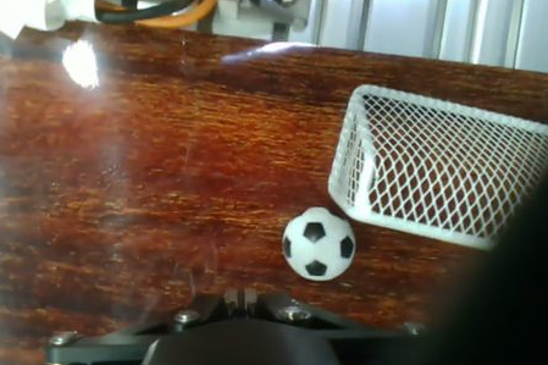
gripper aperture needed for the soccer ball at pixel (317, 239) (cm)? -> Something like 3.4 cm.
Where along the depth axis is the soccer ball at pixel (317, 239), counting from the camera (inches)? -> It's roughly 10.1 in from the lens.
